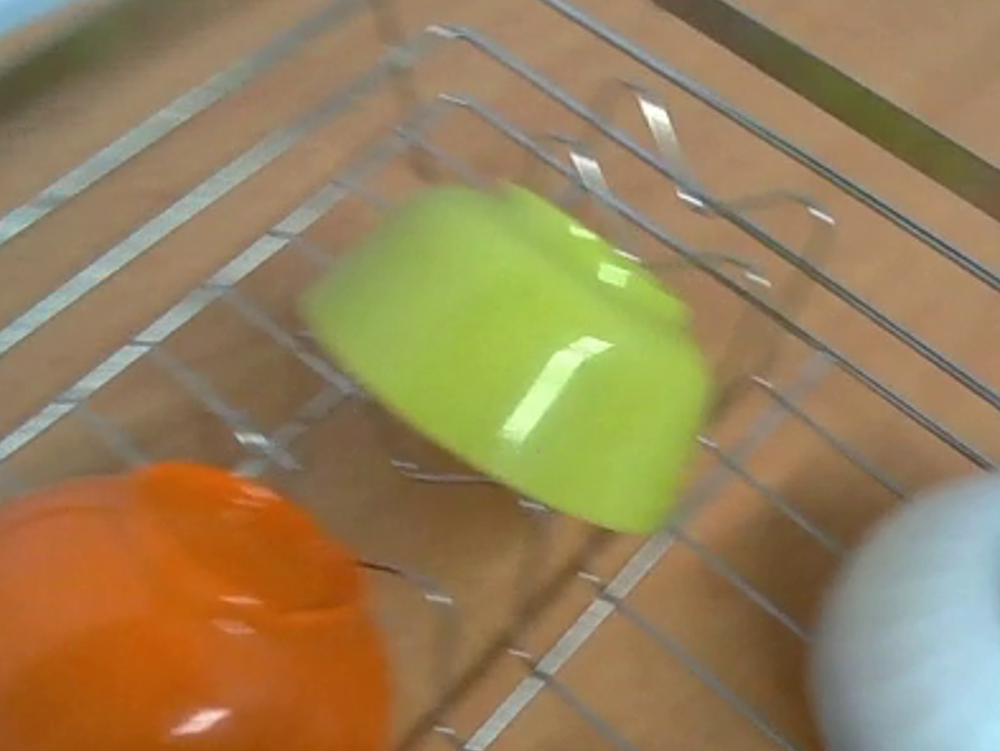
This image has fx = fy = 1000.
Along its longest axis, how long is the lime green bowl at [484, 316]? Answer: 9.4 cm
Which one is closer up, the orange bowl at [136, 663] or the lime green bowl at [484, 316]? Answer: the orange bowl
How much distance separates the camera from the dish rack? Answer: 34.8 cm
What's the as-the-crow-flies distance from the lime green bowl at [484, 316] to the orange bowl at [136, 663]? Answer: 10.3 cm
